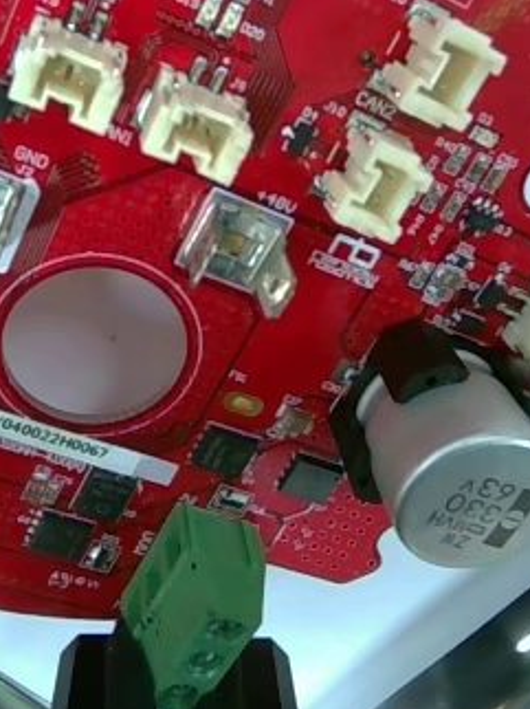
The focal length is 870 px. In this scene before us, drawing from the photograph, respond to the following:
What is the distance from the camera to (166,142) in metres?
0.079

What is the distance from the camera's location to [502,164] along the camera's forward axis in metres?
0.093

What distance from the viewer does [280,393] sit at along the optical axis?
0.104m

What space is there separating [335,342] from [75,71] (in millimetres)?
43

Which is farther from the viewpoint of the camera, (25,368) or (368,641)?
(368,641)

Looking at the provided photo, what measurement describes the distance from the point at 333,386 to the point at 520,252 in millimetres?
26

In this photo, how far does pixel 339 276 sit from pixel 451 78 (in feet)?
0.079

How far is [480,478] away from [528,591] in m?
0.056

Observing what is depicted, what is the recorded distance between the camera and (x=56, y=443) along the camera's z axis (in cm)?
10.2

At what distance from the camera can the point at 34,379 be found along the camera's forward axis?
96 mm

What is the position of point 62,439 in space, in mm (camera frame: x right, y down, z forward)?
(-24, 10, 101)

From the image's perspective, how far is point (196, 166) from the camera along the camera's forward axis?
8.2cm

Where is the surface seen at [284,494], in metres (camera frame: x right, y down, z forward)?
(0.002, 0.017, 0.113)

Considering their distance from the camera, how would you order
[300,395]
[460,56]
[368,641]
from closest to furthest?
1. [460,56]
2. [300,395]
3. [368,641]

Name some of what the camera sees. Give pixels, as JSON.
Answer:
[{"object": "green connector block", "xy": [194, 630]}]

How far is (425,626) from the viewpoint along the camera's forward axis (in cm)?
14.0

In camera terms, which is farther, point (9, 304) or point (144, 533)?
point (144, 533)

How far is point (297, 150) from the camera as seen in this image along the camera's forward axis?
0.285 ft
